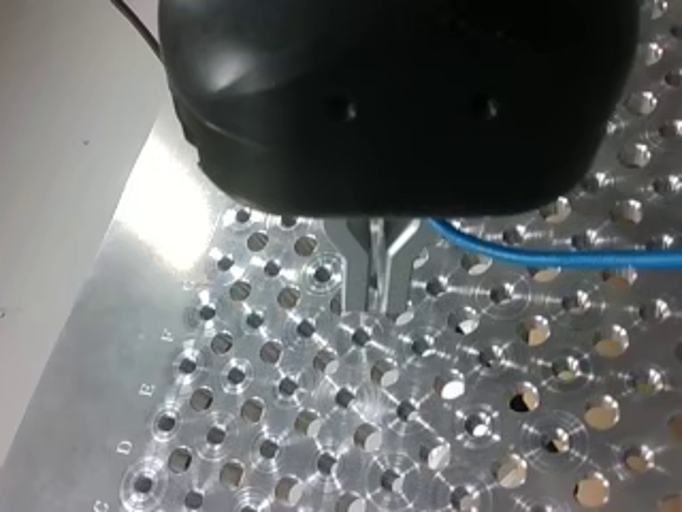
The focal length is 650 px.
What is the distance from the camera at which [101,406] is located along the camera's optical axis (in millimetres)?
227

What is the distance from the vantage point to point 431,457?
0.182 meters

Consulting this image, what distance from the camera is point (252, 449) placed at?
20.0 centimetres

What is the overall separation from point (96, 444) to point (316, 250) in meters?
0.101

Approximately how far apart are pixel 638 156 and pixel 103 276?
19.7 centimetres

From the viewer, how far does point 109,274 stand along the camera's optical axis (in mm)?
255

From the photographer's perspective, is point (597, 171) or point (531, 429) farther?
point (597, 171)

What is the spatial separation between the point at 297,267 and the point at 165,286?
54mm

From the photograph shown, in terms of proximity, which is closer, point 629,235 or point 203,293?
point 629,235

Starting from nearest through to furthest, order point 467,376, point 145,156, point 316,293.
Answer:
point 467,376
point 316,293
point 145,156

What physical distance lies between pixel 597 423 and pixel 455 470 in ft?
0.130

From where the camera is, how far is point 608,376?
6.93 inches

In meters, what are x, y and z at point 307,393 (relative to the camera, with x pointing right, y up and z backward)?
(-0.010, -0.043, -0.203)

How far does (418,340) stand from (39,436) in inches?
5.57

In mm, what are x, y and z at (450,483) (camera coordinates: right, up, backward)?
(30, -62, -177)

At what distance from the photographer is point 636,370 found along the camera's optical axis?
0.572ft

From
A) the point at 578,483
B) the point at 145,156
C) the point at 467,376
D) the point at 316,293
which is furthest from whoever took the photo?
the point at 145,156

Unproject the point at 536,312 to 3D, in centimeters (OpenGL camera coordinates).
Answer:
(5.7, -1.7, -19.1)

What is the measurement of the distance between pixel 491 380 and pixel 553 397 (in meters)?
0.017

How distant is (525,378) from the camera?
183mm

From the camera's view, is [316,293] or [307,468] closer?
[307,468]

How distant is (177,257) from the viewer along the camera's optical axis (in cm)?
24.7

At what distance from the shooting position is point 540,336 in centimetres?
18.7
